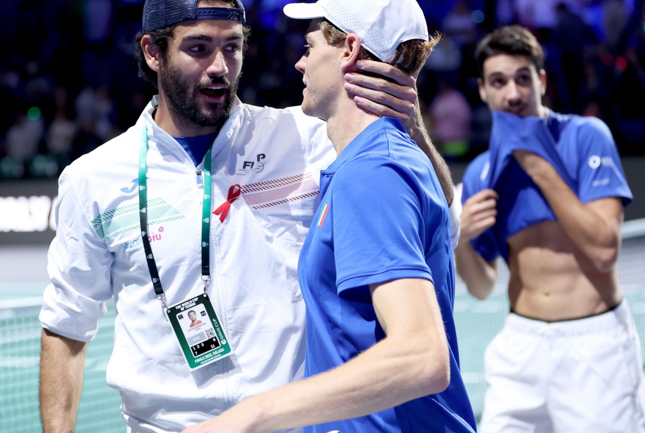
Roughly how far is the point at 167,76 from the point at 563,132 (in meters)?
2.98

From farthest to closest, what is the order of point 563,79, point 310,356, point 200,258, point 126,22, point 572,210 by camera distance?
point 126,22
point 563,79
point 572,210
point 200,258
point 310,356

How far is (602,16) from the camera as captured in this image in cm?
3005

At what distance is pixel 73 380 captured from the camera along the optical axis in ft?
19.3

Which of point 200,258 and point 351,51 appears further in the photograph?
point 200,258

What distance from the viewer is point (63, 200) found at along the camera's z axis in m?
5.84

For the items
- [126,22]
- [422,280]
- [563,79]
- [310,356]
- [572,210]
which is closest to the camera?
[422,280]

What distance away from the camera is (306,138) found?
5.98 metres

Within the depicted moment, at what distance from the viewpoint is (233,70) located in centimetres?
594

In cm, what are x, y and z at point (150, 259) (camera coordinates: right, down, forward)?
(-51, 13, 554)

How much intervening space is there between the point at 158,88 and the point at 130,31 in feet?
92.3

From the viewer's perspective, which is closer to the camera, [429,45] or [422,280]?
[422,280]

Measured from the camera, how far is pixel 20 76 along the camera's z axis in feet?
113

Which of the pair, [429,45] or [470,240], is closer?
[429,45]

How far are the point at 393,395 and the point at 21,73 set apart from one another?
31765 mm

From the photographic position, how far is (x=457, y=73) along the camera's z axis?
28.5 m

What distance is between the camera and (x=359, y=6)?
4173mm

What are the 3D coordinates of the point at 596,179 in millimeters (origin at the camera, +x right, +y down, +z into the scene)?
(1188, -159, 8167)

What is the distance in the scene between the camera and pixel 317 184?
5.81 meters

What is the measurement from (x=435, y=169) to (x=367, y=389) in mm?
2184

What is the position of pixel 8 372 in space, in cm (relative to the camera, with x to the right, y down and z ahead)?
(-250, 125, 1497)

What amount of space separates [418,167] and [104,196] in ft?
6.73

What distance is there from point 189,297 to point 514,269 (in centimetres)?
339
